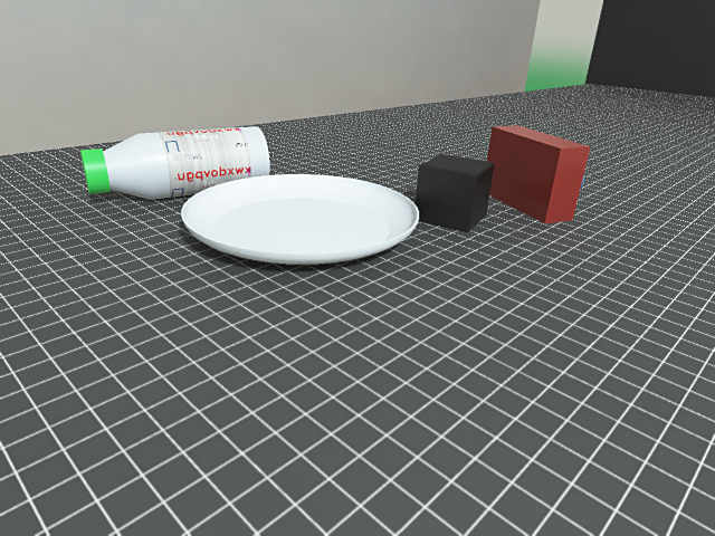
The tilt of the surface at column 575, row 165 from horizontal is 90 deg.
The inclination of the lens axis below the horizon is 26 deg.
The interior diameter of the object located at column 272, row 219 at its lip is 14.7 cm.
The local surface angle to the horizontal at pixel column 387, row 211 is 24 deg.
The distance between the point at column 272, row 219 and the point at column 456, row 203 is 12.4 cm.
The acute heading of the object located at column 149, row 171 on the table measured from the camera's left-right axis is 30 deg.
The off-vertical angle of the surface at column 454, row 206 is 0 deg.
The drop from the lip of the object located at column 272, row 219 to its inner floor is 1.3 cm.
